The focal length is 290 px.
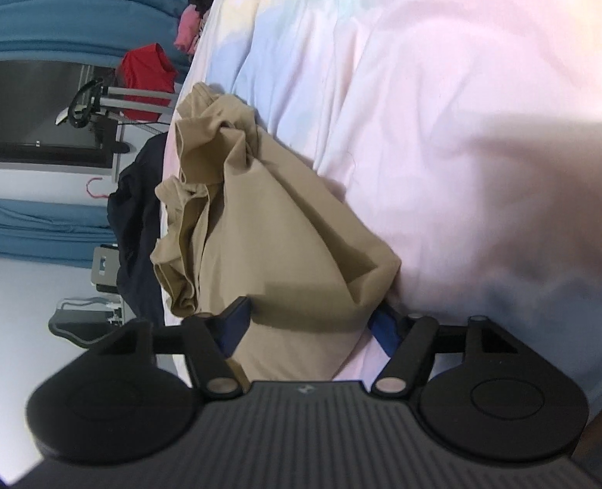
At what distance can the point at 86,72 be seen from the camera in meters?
1.168

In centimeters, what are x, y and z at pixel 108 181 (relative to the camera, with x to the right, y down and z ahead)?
(-135.3, -43.2, 165.8)

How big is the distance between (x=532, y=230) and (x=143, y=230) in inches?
27.03

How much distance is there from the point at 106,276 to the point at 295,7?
5.163 ft

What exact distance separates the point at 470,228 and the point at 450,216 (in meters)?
0.010

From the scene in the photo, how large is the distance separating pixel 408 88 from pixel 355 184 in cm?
5.6

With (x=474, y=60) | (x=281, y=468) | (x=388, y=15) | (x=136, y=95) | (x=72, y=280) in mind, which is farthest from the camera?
(x=72, y=280)

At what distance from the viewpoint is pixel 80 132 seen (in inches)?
56.14

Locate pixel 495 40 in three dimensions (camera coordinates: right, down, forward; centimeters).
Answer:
(8.0, -8.3, 7.4)

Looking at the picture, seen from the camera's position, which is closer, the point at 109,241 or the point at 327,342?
the point at 327,342

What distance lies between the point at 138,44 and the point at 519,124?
1.715m

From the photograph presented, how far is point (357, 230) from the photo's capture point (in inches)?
4.79

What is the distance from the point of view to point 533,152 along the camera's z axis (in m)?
0.072

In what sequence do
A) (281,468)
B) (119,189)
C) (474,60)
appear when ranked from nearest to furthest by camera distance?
(281,468)
(474,60)
(119,189)

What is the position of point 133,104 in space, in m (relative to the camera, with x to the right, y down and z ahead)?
(-0.713, -0.585, 0.959)

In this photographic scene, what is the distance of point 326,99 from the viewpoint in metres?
0.162

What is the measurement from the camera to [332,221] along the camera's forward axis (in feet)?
0.420

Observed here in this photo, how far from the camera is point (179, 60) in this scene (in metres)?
1.195

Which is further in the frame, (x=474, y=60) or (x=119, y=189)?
(x=119, y=189)

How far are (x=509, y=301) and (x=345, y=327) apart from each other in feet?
0.220

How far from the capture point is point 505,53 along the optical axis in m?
0.072

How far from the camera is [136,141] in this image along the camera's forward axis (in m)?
1.571

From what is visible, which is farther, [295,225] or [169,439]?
[295,225]
